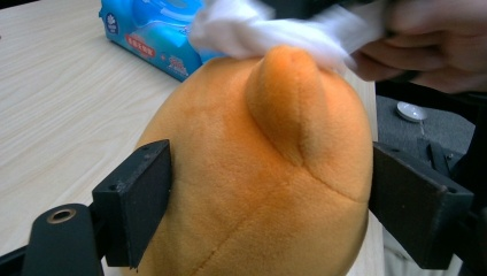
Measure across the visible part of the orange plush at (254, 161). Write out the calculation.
Physical span ≈ 6.6 cm
Edge pixels: (174, 161), (371, 161)
Apparent span = 371 - 174 = 197 px
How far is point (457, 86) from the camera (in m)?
0.171
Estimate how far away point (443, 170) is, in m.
1.134
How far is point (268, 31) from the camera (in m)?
0.090
